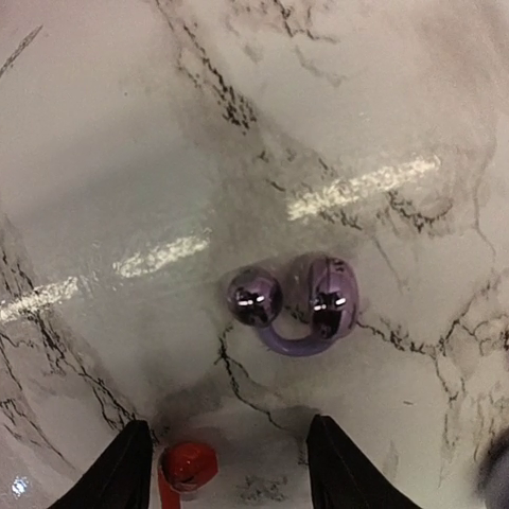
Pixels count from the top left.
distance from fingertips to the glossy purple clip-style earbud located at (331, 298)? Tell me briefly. About 0.05m from the glossy purple clip-style earbud located at (331, 298).
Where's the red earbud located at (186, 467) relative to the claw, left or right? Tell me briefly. From what I can see, left.
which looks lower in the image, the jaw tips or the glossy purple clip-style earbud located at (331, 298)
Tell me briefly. The jaw tips are lower in the image.
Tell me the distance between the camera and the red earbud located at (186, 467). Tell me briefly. Approximately 0.09m.
